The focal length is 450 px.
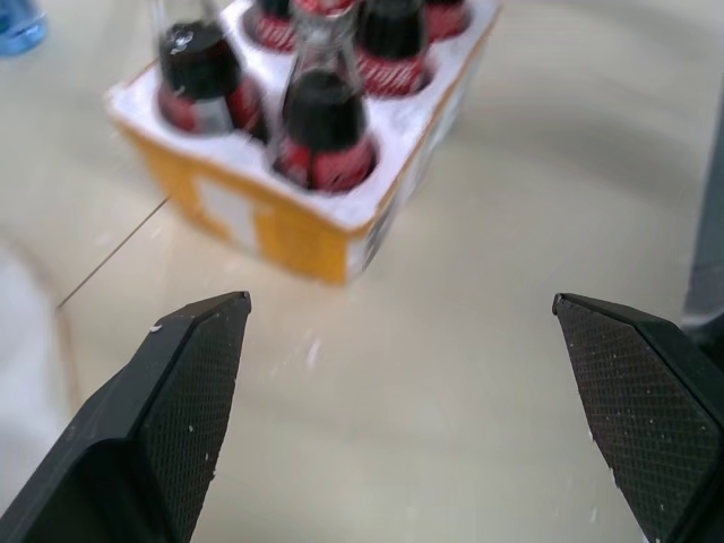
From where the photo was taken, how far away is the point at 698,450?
0.060 meters

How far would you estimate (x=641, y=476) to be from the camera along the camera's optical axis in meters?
0.071

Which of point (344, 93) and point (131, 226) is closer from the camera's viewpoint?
point (344, 93)

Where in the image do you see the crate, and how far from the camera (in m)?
(294, 227), 0.262 m

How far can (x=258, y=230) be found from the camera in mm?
288

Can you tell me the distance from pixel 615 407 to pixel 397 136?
0.209 m

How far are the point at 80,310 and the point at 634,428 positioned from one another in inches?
12.70

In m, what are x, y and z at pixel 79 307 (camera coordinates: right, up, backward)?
(-0.190, -0.023, -0.298)

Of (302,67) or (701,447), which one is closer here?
(701,447)

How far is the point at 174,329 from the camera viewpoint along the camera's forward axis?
7.4 cm

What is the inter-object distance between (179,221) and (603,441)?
319 mm

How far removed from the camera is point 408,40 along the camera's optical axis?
0.267 m

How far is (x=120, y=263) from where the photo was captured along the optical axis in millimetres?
317

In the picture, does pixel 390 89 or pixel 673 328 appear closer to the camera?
pixel 673 328

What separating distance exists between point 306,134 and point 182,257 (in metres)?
0.151

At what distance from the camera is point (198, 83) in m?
0.241

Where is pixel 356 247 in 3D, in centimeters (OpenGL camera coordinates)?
(-0.3, 1.5, -26.5)

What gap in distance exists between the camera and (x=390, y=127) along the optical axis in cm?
26.3
